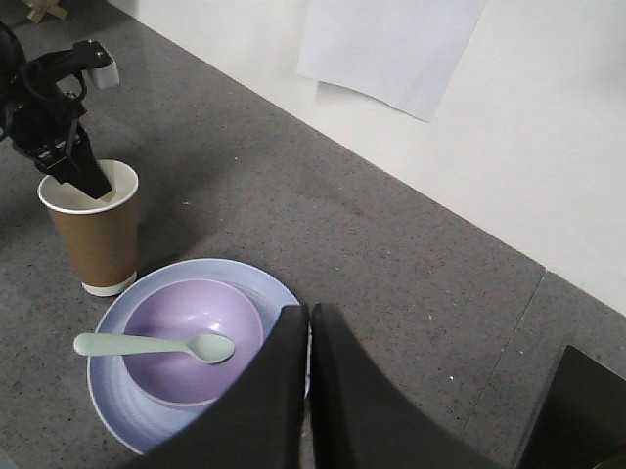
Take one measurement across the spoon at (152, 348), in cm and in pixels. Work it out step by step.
Real size ~ 15.8 cm
Opposite edges: (74, 348), (234, 348)
Apparent size = 234 - 74 = 160 px
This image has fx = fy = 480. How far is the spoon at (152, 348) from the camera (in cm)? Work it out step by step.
Distance = focal length * real size / apparent size = 480 * 15.8 / 160 = 47.4 cm
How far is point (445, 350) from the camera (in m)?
0.556
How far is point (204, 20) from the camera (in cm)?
81.0
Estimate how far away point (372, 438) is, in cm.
6.4
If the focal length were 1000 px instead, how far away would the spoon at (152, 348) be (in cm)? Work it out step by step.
Distance = focal length * real size / apparent size = 1000 * 15.8 / 160 = 98.8 cm
